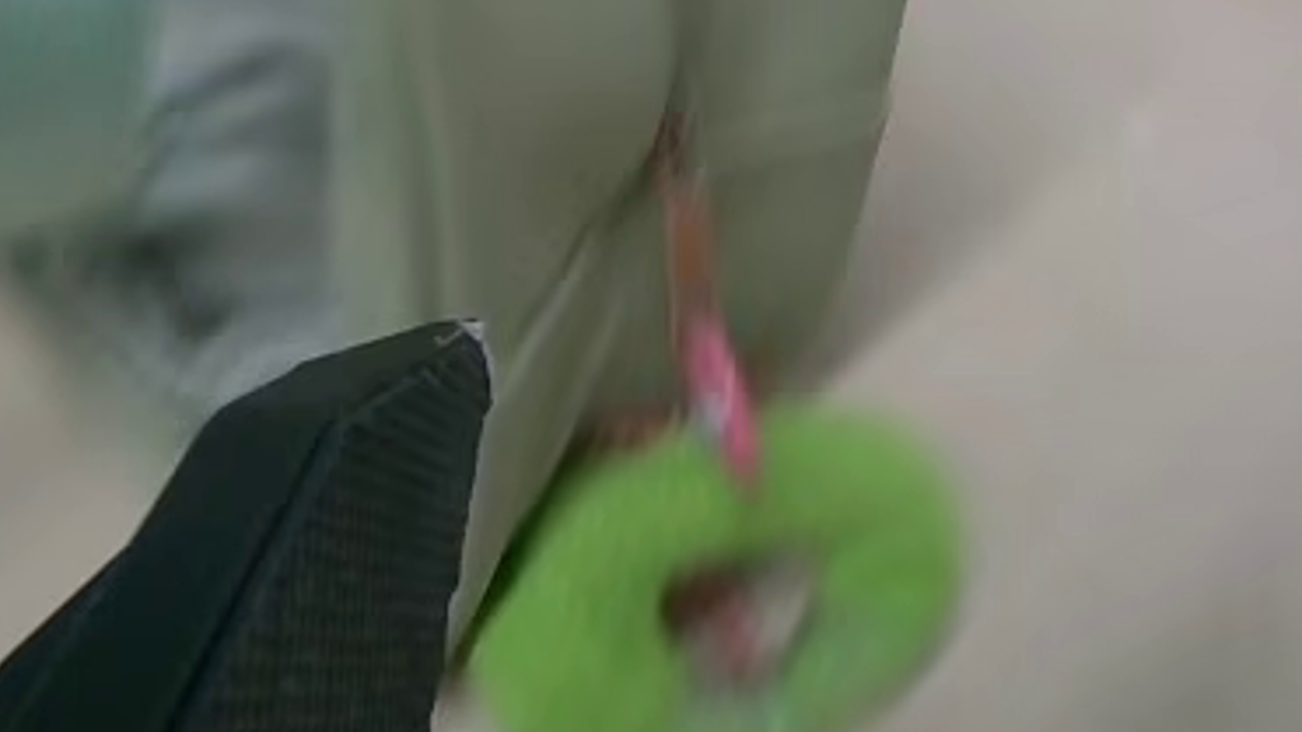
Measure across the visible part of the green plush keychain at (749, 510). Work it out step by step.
Actual size ≈ 6.3 cm
Endpoints: (605, 455), (958, 590)
Apparent size = √((958 - 605)² + (590 - 455)²) = 378 px
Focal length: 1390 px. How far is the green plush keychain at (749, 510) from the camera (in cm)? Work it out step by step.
Depth = focal length · actual size / apparent size = 1390 · 6.3 / 378 = 23.2 cm
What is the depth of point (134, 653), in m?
0.061
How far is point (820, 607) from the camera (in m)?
0.225
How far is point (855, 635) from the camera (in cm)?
22.2
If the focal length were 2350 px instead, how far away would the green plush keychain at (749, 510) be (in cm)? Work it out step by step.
Depth = focal length · actual size / apparent size = 2350 · 6.3 / 378 = 39.2 cm
